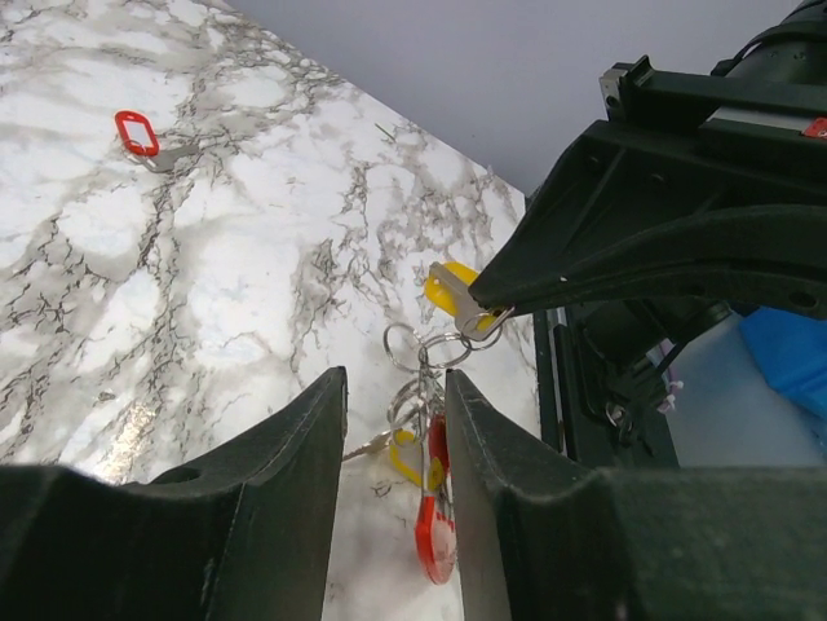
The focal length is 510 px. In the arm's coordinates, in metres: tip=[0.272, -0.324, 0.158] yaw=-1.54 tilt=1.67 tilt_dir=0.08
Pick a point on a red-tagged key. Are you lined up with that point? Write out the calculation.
Red-tagged key: pixel (136, 132)
Where the gripper would land, going straight down: (256, 549)
Gap right in the image ~ -0.153 m
Gap up in the image ~ 0.259 m
Image right, in the arm's axes = (cos(yaw), sin(yaw)) = (cos(-1.54), sin(-1.54)) = (0.031, -1.000)
Image up, in the arm's axes = (-sin(yaw), cos(yaw)) = (1.000, 0.031)
Move = gap right * image right + gap up * image up = -0.153 * (0.031, -1.000) + 0.259 * (1.000, 0.031) = (0.254, 0.161) m
New position = tip + move = (0.272, -0.324) + (0.254, 0.161) = (0.526, -0.163) m
Distance to move = sqrt(0.254**2 + 0.161**2) = 0.301 m
Lined up (within 0.02 m)? 0.301 >= 0.02, so no
